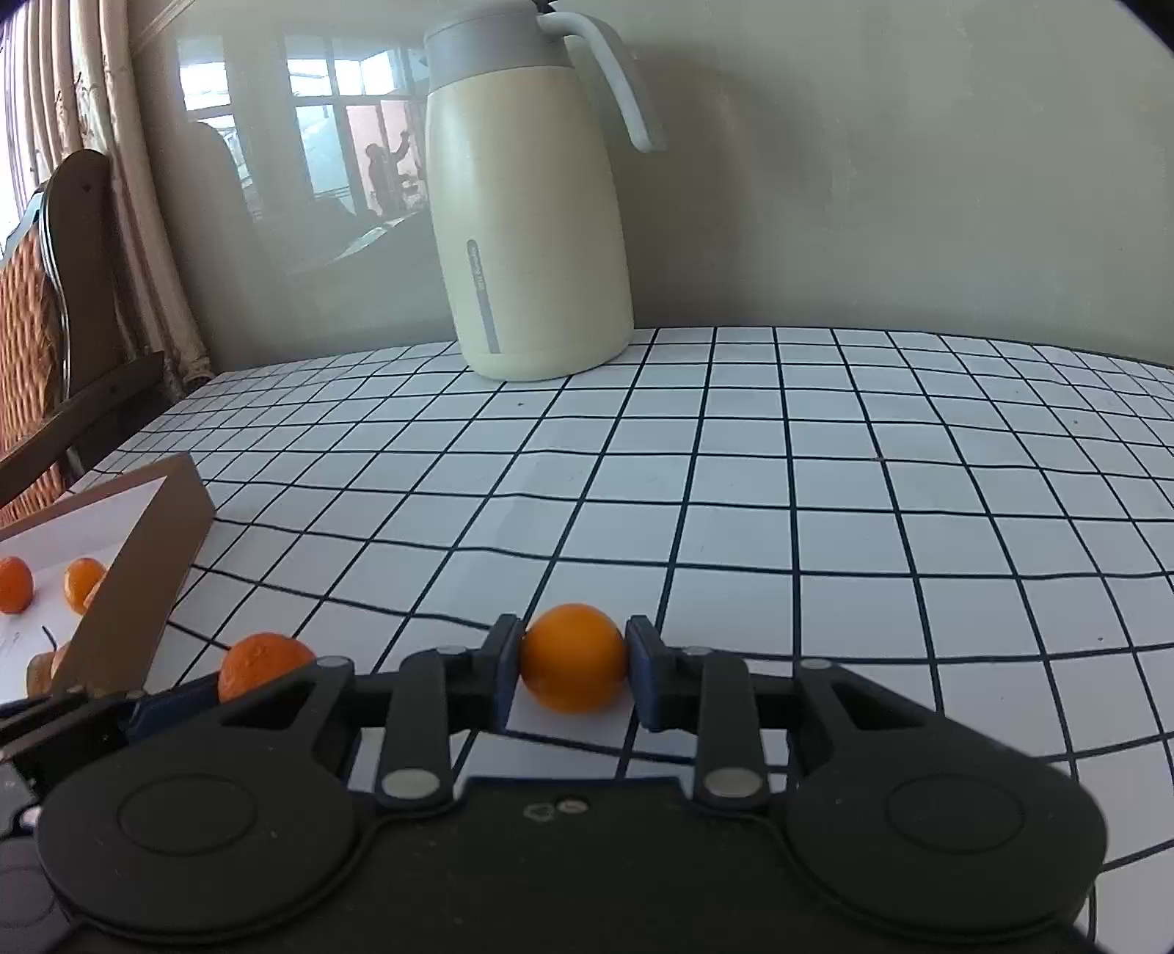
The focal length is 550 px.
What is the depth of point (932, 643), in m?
0.149
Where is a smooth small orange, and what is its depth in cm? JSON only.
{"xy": [572, 650], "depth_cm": 12.7}
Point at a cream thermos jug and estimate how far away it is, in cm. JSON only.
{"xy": [519, 173], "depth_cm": 29.6}
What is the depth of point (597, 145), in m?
0.309
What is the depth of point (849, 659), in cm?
15.4
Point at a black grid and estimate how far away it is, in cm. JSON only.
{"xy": [853, 498], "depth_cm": 21.8}
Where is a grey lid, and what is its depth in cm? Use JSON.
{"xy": [491, 37], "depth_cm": 24.8}
